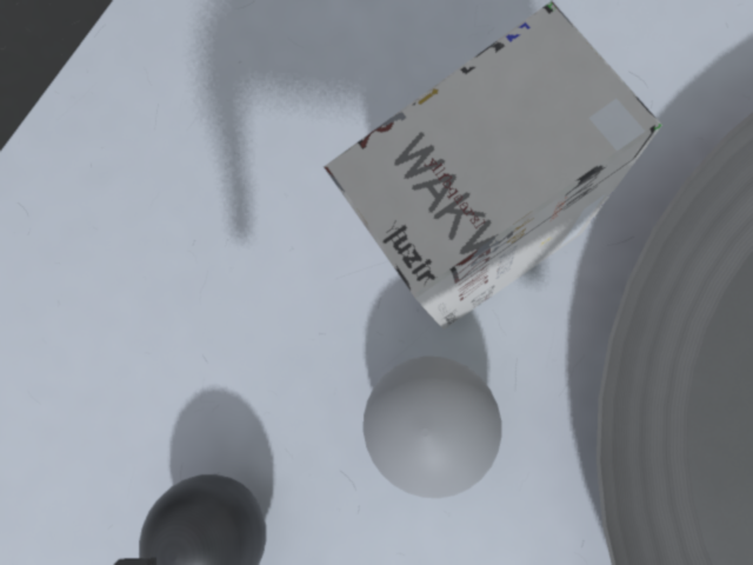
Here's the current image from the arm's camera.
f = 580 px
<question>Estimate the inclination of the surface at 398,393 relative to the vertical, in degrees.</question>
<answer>52</answer>
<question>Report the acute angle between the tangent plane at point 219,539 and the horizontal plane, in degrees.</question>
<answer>39</answer>
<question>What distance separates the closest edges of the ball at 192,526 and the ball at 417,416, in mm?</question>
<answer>42</answer>
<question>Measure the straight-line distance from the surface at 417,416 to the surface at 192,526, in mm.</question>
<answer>76</answer>
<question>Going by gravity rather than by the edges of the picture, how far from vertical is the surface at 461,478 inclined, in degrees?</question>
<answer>38</answer>
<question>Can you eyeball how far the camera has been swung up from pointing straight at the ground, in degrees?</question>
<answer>13</answer>
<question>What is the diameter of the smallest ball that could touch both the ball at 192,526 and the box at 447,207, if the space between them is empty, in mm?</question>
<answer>84</answer>
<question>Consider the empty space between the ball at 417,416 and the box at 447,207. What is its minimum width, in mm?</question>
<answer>10</answer>
